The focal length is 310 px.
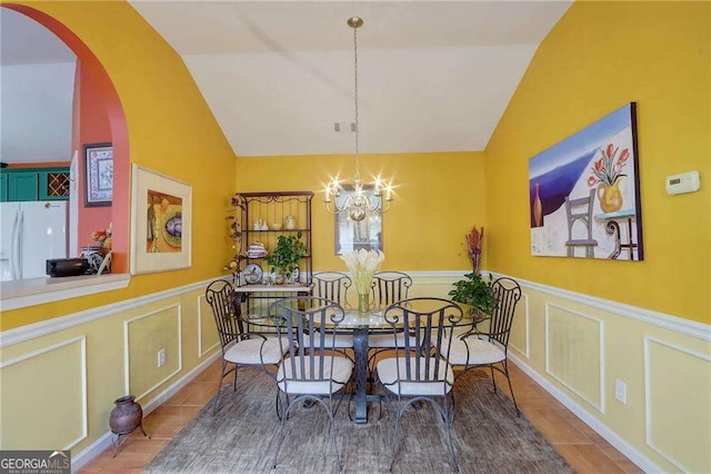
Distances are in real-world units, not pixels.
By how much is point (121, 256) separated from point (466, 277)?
369 centimetres

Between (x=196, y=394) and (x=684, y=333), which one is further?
(x=196, y=394)

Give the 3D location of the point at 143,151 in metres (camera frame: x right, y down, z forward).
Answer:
(-1.66, -0.67, 2.42)

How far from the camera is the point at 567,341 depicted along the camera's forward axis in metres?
2.48

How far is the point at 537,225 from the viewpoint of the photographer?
9.40ft

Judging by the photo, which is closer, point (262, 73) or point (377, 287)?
point (262, 73)

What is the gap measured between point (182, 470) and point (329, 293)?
2.56 metres

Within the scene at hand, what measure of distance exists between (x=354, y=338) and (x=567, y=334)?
1.72 metres

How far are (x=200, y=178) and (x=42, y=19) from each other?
65.3 inches

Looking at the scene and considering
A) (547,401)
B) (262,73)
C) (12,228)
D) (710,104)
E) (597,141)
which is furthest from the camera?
(12,228)

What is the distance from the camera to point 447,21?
2.56 metres

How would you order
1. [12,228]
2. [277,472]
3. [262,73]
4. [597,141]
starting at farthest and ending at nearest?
1. [12,228]
2. [262,73]
3. [597,141]
4. [277,472]

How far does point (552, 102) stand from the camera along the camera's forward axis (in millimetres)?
2629

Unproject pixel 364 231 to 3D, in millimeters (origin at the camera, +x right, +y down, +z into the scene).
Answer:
(129, -68, 4211)

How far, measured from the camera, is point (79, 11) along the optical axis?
191 centimetres

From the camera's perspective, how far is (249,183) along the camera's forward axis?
432 cm

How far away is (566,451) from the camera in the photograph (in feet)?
6.42

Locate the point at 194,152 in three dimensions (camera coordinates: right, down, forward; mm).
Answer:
(-1665, -870, 3193)

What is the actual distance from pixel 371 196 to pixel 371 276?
6.49 ft

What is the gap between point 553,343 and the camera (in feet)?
8.73

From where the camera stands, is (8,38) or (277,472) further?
(8,38)

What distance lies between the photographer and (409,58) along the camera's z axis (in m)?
3.01

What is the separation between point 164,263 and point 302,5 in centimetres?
237
